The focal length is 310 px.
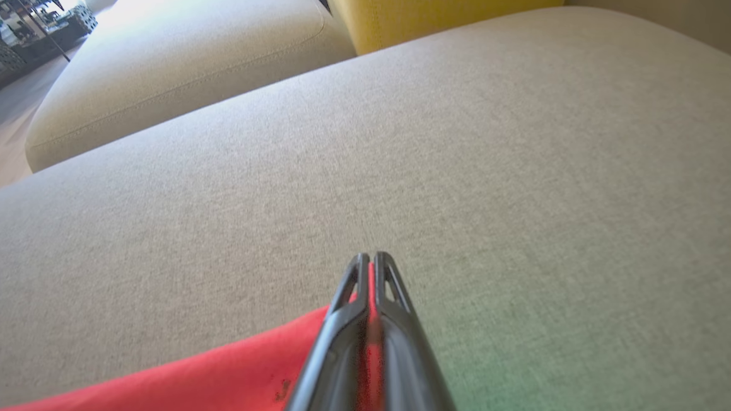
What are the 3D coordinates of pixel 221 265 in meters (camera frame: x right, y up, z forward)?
(-0.077, -0.032, 0.165)

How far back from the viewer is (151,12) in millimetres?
705

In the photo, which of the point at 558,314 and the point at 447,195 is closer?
the point at 558,314

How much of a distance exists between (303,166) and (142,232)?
0.110 m

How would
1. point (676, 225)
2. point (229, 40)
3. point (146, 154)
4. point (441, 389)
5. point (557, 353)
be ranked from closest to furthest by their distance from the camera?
point (441, 389) → point (557, 353) → point (676, 225) → point (146, 154) → point (229, 40)

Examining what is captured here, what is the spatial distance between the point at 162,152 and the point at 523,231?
27.6 centimetres

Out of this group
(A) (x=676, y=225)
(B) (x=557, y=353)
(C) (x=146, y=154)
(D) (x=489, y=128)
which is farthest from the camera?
(C) (x=146, y=154)

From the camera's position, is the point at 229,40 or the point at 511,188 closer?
the point at 511,188

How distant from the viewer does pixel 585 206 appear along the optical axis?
0.154 m

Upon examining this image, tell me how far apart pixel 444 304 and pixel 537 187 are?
84 mm

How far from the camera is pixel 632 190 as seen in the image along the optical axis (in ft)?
0.512

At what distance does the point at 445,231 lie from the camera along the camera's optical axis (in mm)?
156

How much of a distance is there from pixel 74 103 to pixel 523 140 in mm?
627

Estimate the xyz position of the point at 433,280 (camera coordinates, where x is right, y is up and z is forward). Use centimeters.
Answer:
(3.1, -3.5, 14.0)

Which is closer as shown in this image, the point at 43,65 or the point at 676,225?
the point at 676,225

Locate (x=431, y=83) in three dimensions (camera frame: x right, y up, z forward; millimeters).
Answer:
(52, 95, 254)

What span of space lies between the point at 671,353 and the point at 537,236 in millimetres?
66

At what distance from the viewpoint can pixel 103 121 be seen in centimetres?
47.1

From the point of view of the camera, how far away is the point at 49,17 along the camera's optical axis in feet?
6.895

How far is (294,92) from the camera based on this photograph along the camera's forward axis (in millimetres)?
292

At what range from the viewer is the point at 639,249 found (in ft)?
0.444

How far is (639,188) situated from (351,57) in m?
0.482

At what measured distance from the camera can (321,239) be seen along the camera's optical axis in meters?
0.165
